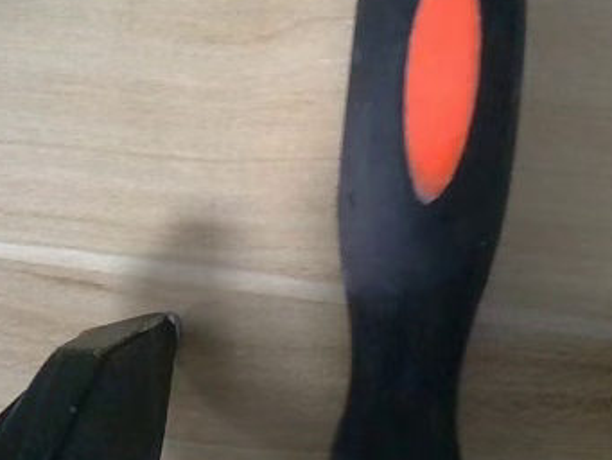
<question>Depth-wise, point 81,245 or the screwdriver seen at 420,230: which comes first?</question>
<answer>The screwdriver seen at 420,230</answer>
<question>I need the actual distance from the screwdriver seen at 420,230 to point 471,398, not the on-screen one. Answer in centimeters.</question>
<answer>Approximately 3.0 centimeters</answer>
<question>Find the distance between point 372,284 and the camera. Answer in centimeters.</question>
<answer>Approximately 9.5 centimeters</answer>
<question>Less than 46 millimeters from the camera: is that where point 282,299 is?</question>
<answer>No</answer>
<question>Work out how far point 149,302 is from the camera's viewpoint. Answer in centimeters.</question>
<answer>Approximately 11.5 centimeters</answer>
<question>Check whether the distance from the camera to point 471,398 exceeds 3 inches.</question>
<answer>Yes</answer>
